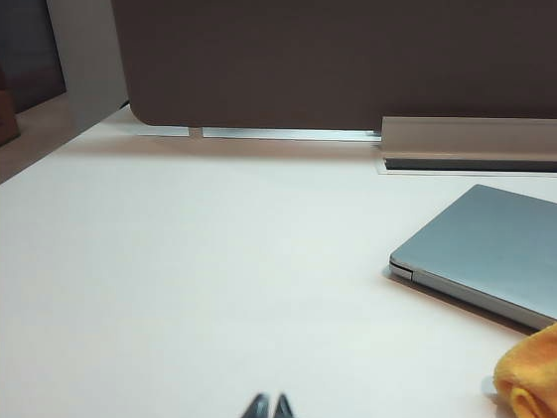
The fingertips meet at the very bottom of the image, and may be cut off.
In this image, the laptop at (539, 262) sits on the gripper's right.
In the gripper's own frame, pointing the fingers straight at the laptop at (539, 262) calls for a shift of 206 mm to the right and 140 mm down.
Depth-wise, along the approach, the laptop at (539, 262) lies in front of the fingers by 276 mm.
